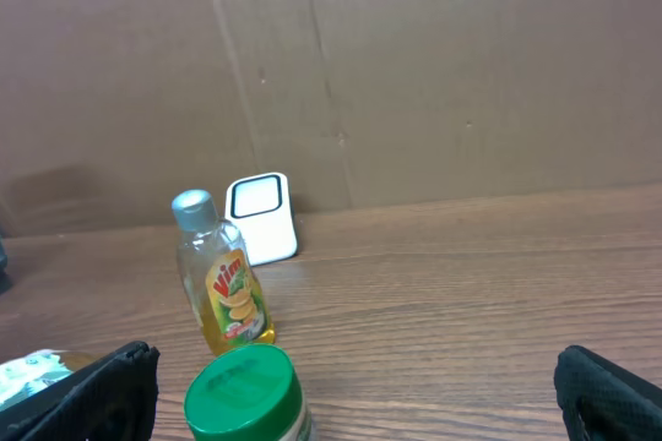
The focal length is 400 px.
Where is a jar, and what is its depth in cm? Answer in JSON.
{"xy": [245, 404], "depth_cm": 22.2}
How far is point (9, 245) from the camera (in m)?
0.788
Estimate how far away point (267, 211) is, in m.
0.536
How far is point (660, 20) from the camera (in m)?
0.473
